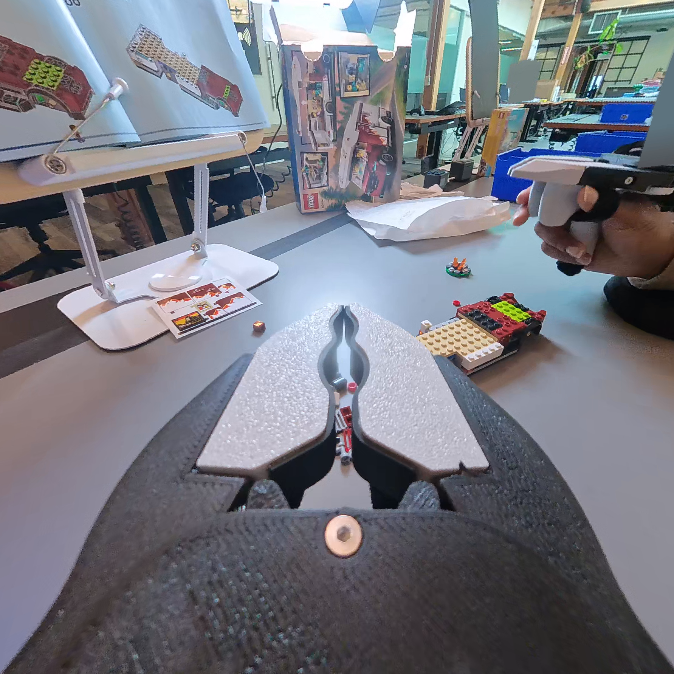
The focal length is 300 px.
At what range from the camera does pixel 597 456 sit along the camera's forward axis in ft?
0.665

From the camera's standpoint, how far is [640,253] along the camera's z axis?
0.287m

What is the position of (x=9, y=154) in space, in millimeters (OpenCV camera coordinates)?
(-210, -118, 199)

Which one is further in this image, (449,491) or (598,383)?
(598,383)

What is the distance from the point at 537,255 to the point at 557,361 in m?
0.248

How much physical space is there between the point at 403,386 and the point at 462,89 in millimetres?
5077

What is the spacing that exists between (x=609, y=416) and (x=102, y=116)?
44.6 cm

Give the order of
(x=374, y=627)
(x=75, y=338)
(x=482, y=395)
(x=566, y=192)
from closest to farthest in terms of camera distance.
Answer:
1. (x=374, y=627)
2. (x=482, y=395)
3. (x=566, y=192)
4. (x=75, y=338)

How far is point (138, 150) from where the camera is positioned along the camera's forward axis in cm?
25.5

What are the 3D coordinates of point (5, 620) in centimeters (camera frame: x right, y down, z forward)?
(-15.5, 13.3, 15.2)

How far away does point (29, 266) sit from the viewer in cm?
178.0

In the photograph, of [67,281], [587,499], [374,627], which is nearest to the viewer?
[374,627]

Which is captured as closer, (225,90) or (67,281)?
(225,90)

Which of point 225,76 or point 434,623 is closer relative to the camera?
point 434,623

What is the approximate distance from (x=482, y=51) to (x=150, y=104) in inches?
45.52

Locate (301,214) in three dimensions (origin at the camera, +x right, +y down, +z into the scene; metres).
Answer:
(-0.071, -0.253, 0.622)

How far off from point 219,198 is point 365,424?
2.402 meters

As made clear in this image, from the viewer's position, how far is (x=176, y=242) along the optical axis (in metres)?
0.519

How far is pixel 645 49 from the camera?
15.037 ft

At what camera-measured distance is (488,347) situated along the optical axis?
10.26 inches

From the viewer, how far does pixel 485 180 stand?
98.2 centimetres

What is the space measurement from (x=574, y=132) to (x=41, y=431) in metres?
3.349

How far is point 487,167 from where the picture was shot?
40.09 inches
